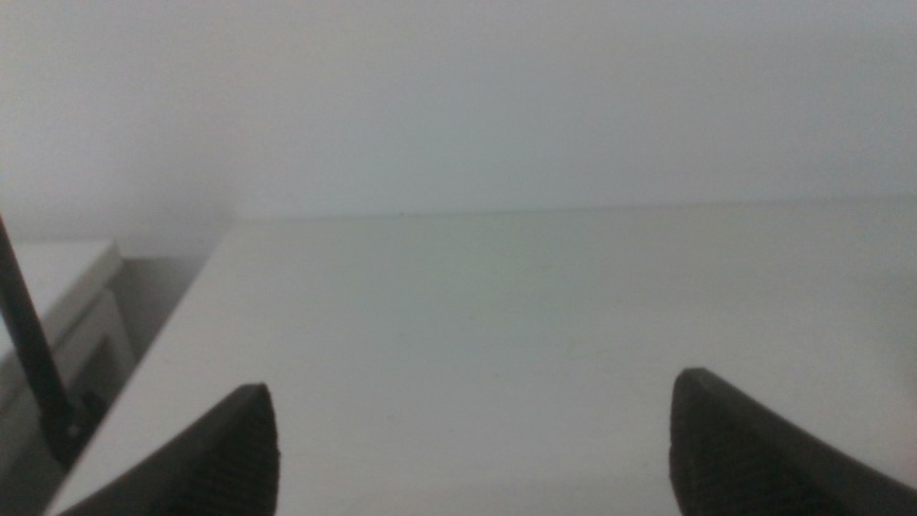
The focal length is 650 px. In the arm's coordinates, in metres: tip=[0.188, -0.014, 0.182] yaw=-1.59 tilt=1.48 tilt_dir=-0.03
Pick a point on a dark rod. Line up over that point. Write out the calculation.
Dark rod: at (33, 360)
Going straight down, the gripper lands: below the picture
Error right in the picture ≈ -0.282 m
Error up in the picture ≈ 0.264 m
Picture right, in the arm's axes = (cos(yaw), sin(yaw)) = (cos(-1.59), sin(-1.59)) = (-0.019, -1.000)
Picture up, in the arm's axes = (-sin(yaw), cos(yaw)) = (1.000, -0.019)
Move = error right · picture right + error up · picture up = -0.282 · (-0.019, -1.000) + 0.264 · (1.000, -0.019) = (0.269, 0.277) m
New position = tip + move = (0.188, -0.014) + (0.269, 0.277) = (0.457, 0.263) m
Distance to move = √(0.269² + 0.277²) = 0.386 m
Lined up before the move (within 0.02 m)? 0.386 ≥ 0.02, so no
